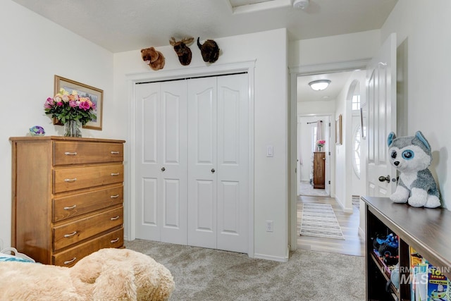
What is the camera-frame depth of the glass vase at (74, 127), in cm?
221.5
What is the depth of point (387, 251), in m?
1.35
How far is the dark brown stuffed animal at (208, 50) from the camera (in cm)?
255.5
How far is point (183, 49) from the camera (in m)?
2.64
